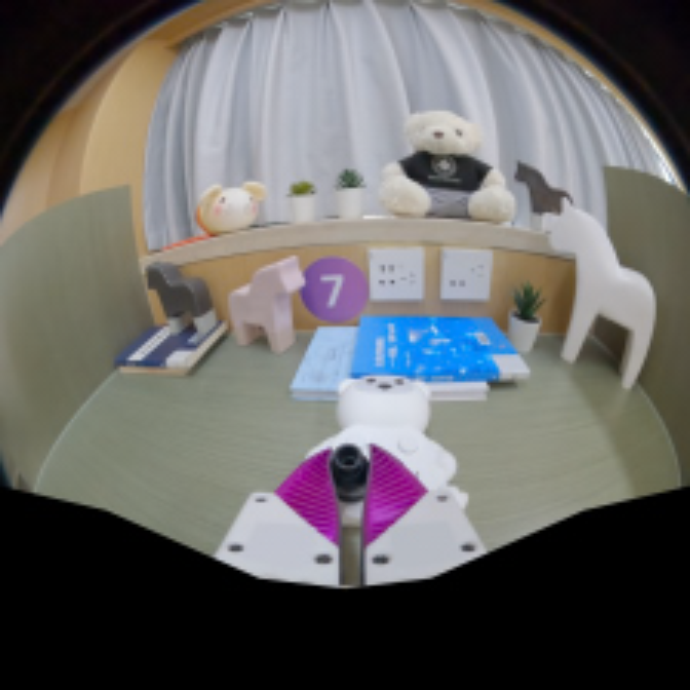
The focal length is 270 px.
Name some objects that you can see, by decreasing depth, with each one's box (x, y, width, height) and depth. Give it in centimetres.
potted succulent plant: [290, 182, 27, 40], 49.7 cm
plush animal toy: [163, 182, 102, 68], 45.0 cm
potted succulent plant: [336, 169, 31, 50], 44.8 cm
purple round sign: [302, 256, 68, 67], 44.7 cm
dark blue book: [114, 323, 108, 47], 41.8 cm
white wall socket: [370, 246, 55, 56], 41.6 cm
dark gray horse figurine: [145, 262, 74, 74], 41.6 cm
white wall socket: [440, 250, 53, 52], 39.6 cm
plush animal toy: [379, 111, 135, 111], 39.3 cm
pink horse figurine: [228, 256, 77, 98], 39.2 cm
light blue book: [290, 327, 67, 73], 37.1 cm
dark gray horse figurine: [514, 160, 59, 56], 36.0 cm
blue book: [351, 317, 167, 65], 35.6 cm
potted succulent plant: [508, 280, 37, 71], 35.4 cm
white teddy bear: [308, 376, 148, 151], 22.0 cm

